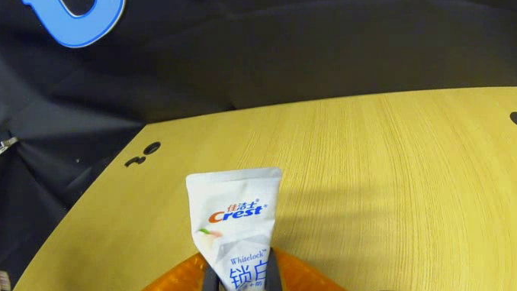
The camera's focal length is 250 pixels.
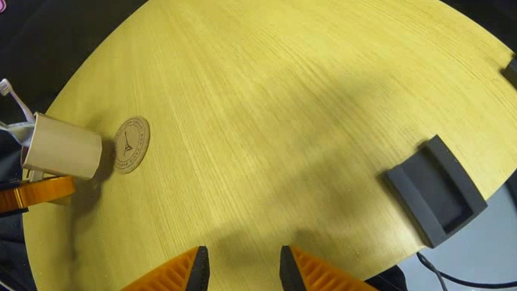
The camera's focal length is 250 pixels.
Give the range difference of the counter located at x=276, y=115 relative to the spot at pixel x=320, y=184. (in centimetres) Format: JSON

{"answer_cm": 4.5}

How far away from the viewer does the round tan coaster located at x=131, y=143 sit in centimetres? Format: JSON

{"answer_cm": 33.9}

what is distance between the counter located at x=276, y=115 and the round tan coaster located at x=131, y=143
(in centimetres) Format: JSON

{"answer_cm": 23.5}

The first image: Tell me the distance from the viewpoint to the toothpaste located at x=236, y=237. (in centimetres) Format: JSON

{"answer_cm": 11.9}

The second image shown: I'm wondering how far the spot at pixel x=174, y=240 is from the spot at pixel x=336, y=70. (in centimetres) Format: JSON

{"answer_cm": 27.6}

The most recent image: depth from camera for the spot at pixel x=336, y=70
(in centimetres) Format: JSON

{"answer_cm": 23.1}

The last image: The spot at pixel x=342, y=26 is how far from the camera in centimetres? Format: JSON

{"answer_cm": 24.5}

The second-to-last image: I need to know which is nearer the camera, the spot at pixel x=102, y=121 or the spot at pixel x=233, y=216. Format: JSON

{"answer": "spot at pixel x=233, y=216"}

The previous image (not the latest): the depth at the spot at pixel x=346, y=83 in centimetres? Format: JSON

{"answer_cm": 49.0}

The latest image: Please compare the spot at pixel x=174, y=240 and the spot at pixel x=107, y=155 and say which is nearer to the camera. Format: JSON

{"answer": "spot at pixel x=174, y=240"}

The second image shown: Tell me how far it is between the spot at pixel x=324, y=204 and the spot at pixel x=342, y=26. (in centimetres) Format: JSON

{"answer_cm": 22.2}

